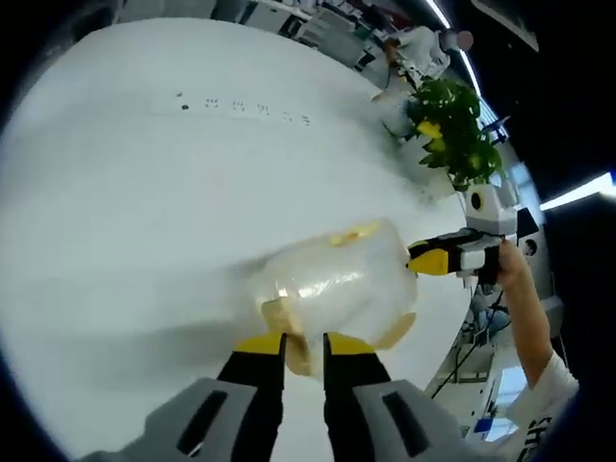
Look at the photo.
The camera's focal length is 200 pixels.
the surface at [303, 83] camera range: 379mm
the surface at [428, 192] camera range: 503mm
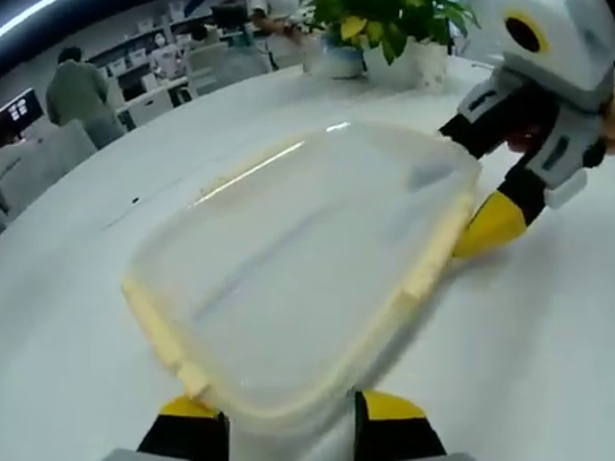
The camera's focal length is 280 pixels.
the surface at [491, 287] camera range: 150mm
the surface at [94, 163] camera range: 581mm
